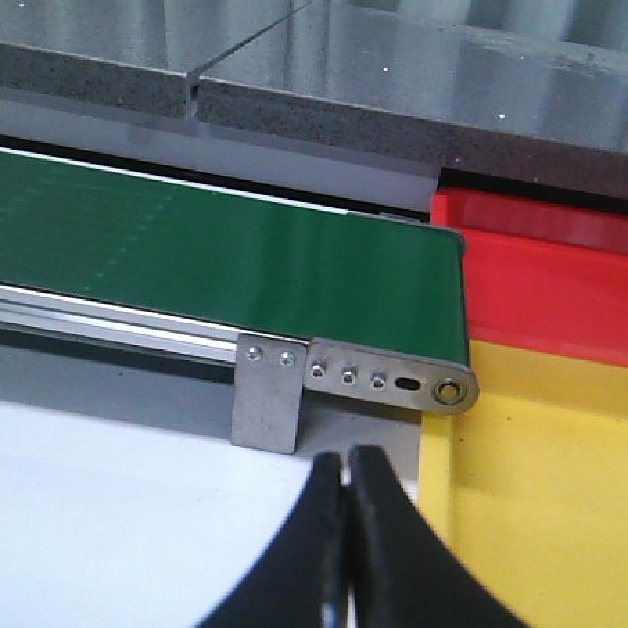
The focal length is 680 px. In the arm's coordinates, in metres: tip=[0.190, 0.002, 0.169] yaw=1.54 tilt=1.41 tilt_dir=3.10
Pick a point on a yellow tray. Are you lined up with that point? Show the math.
Yellow tray: pixel (627, 527)
Going straight down, the gripper lands: below the image
Error right in the image ≈ 0.149 m
Error up in the image ≈ 0.158 m
Image right, in the arm's axes = (cos(yaw), sin(yaw)) = (cos(1.54), sin(1.54)) = (0.031, 1.000)
Image up, in the arm's axes = (-sin(yaw), cos(yaw)) = (-1.000, 0.031)
Move = error right × image right + error up × image up = 0.149 × (0.031, 1.000) + 0.158 × (-1.000, 0.031) = (-0.153, 0.154) m
Target = tip + move = (0.190, 0.002) + (-0.153, 0.154) = (0.037, 0.156) m
Length of the move = √((-0.153)² + 0.154²) = 0.217 m
Lined up (within 0.02 m)? 0.217 ≥ 0.02, so no
